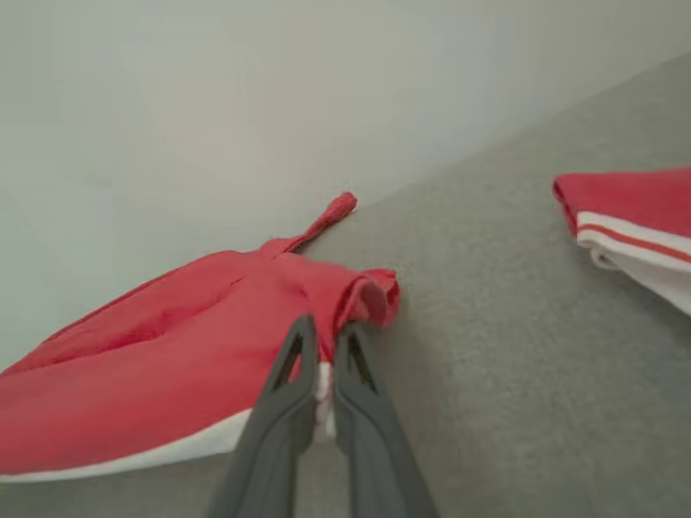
**Tell me which of the spot at pixel (560, 214) and the spot at pixel (127, 54) is more distant from the lens.
Options: the spot at pixel (127, 54) | the spot at pixel (560, 214)**
the spot at pixel (127, 54)

**Tell me which of the spot at pixel (523, 254) and the spot at pixel (159, 168) is more distant from the lens.
Options: the spot at pixel (523, 254) | the spot at pixel (159, 168)**
the spot at pixel (159, 168)

**Tell me which of the spot at pixel (444, 391) and the spot at pixel (563, 502) is more distant from the lens.
Options: the spot at pixel (563, 502) | the spot at pixel (444, 391)**
the spot at pixel (444, 391)

**the spot at pixel (150, 132) further than 30 inches from cam
Options: No | Yes**
No

**Measure the spot at pixel (563, 502) to the spot at pixel (560, 214), straight line.
Options: 5.0 inches | 1.7 inches | 3.0 inches | 1.0 inches**
5.0 inches

**Now find how far the spot at pixel (127, 54) is from the spot at pixel (159, 168).
Options: 1.2 inches | 4.8 inches | 9.6 inches | 2.4 inches**
4.8 inches

